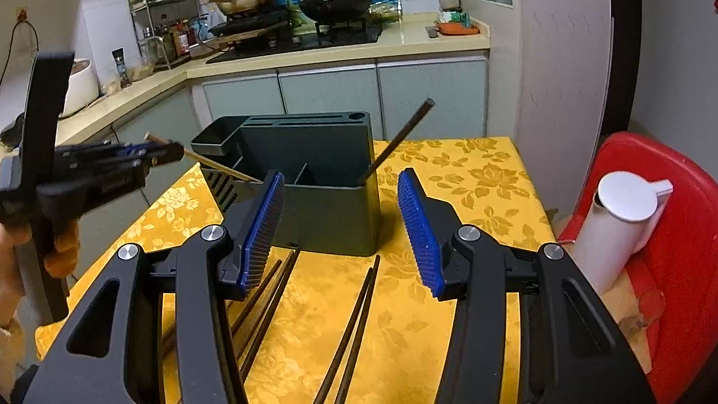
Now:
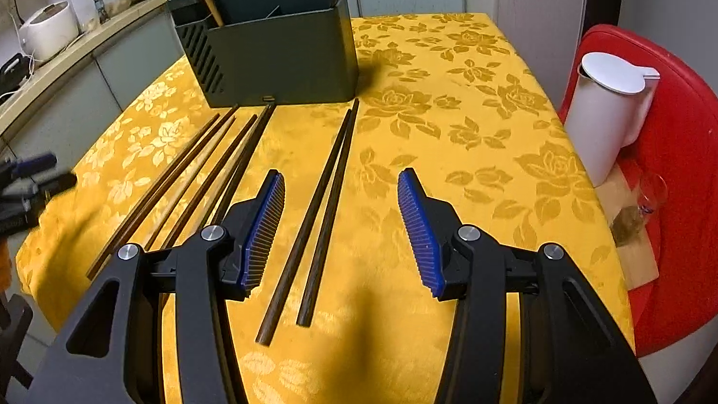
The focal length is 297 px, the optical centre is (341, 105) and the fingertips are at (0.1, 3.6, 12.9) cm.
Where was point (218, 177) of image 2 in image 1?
[245, 321]
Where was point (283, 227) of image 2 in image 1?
[307, 378]
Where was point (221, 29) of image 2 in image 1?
[247, 183]
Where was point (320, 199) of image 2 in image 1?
[341, 356]
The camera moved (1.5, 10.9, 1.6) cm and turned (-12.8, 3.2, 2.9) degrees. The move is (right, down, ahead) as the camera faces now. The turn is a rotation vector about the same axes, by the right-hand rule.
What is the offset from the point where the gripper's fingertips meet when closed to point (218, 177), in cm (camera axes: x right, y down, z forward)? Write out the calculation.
In image 1: (245, 321)
Lens distortion: too large to triangulate
Estimated depth: about 27.4 cm
Right of the camera: about -12.4 cm
Down from the camera: about 7.3 cm
From the fingertips = (right, down, depth) - fingertips = (-12.4, 7.3, 27.4) - (0.1, 3.6, 12.9) = (-12.5, 3.7, 14.5) cm
Is that point where the fingertips would close? no
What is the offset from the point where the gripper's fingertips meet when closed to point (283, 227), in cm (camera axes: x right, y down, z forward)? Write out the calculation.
In image 1: (307, 378)
Lens distortion: too large to triangulate
Estimated depth: about 21.6 cm
Right of the camera: about -4.6 cm
Down from the camera: about 9.6 cm
From the fingertips = (right, down, depth) - fingertips = (-4.6, 9.6, 21.6) - (0.1, 3.6, 12.9) = (-4.7, 6.0, 8.7) cm
Is that point where the fingertips would close? no
